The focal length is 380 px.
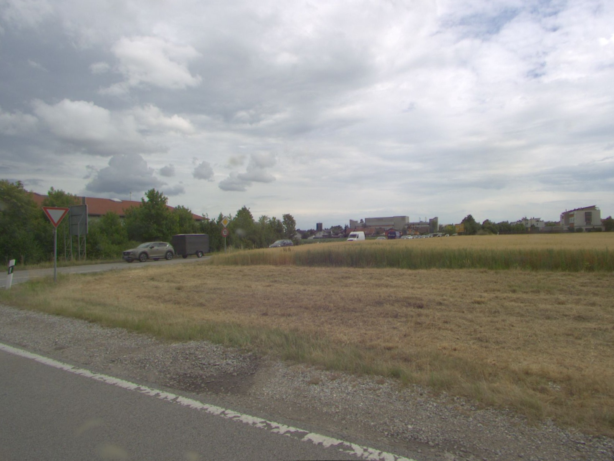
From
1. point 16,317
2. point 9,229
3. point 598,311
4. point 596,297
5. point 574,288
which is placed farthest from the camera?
point 9,229

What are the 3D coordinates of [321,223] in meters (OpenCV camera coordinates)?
(2.73, -1.34, 71.32)

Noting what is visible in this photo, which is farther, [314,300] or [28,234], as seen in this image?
[28,234]

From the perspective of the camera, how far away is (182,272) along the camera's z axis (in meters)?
17.4

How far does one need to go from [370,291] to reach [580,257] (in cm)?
1074

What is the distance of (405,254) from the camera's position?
1861cm

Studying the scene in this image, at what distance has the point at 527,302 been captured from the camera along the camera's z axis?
29.3 ft

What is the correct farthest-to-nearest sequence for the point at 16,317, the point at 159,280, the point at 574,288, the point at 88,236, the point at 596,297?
the point at 88,236
the point at 159,280
the point at 574,288
the point at 596,297
the point at 16,317

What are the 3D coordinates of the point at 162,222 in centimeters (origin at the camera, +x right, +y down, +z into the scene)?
(-1789, -94, 4807)

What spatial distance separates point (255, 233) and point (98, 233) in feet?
93.1

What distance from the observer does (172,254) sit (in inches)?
1390

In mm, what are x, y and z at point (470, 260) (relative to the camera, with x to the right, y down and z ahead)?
(7643, 1345, 17153)

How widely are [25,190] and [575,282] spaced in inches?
1714

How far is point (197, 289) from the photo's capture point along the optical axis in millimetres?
12051

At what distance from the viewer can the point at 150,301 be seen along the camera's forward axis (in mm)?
10071

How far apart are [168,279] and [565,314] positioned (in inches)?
520

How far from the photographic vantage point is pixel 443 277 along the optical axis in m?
13.6

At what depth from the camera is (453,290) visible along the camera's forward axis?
11.2m

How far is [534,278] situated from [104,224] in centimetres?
4538

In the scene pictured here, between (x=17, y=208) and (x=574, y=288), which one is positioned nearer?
(x=574, y=288)

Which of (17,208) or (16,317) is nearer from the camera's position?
(16,317)

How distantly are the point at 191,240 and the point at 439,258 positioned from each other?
2615 centimetres

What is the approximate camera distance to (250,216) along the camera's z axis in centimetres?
6528
